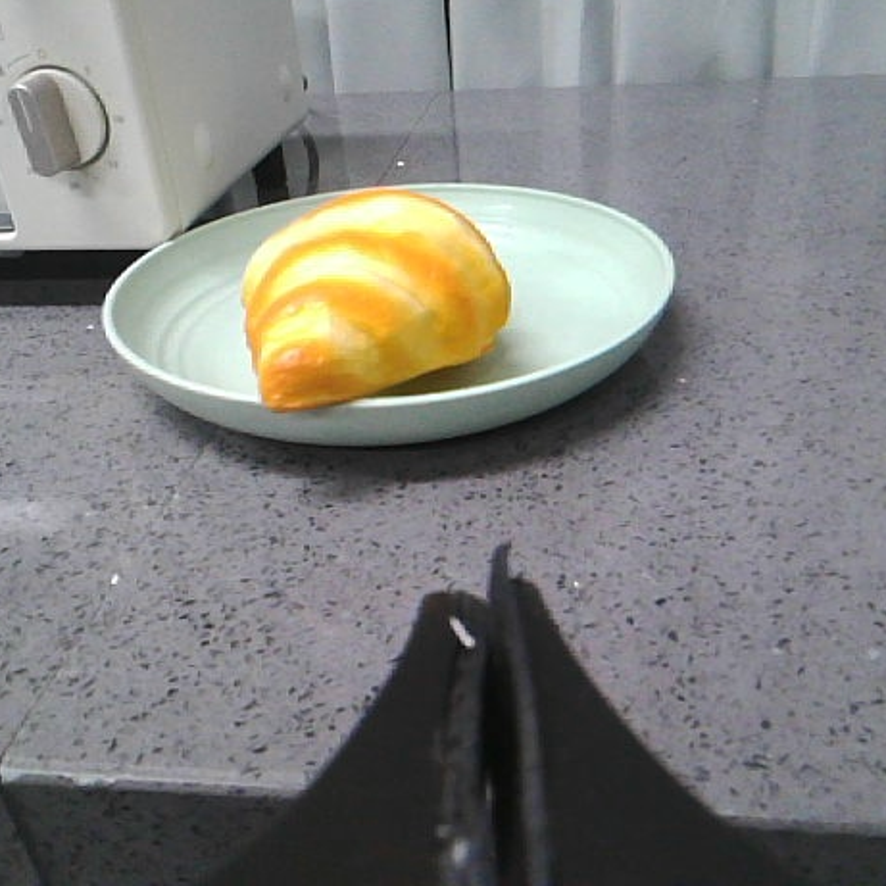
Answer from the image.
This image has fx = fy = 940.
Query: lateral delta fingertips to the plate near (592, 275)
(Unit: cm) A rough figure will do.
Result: With respect to the gripper tips, the lateral displacement of the plate near (592, 275) is 4 centimetres right.
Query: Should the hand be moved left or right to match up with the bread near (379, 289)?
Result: The side of the gripper that the bread near (379, 289) is on is the left.
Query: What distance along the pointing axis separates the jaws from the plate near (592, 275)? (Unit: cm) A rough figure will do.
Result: Moving straight along its axis, the tool tip reaches the level of the plate near (592, 275) after 26 centimetres.
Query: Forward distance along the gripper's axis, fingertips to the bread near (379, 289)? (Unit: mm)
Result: Ignoring sideways offset, the bread near (379, 289) is ahead of the fingertips along the tool axis by 153 millimetres.
